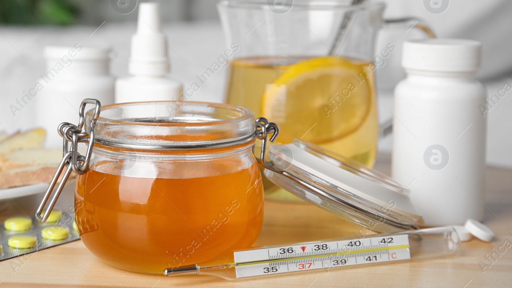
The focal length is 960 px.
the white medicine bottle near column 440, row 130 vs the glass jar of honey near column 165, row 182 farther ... the white medicine bottle
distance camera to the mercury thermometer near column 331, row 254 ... 394 mm
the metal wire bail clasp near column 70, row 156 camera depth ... 384 mm
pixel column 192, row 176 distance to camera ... 368 mm
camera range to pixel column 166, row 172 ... 368 mm
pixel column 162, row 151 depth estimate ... 368 mm
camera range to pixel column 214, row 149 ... 375 mm
